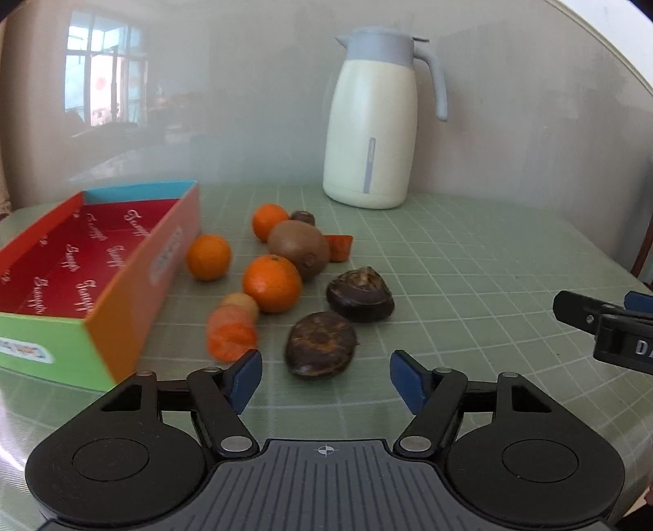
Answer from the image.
Question: Verify: pixel (433, 121) has smaller depth from the camera than pixel (526, 375). Return a boolean.
Answer: False

Question: What's the depth to pixel (540, 147) (cm)? Digits only.
Answer: 49.6

Question: What's the distance between pixel (232, 59) and pixel (327, 25) (cm)? Digits only.
Answer: 16.4

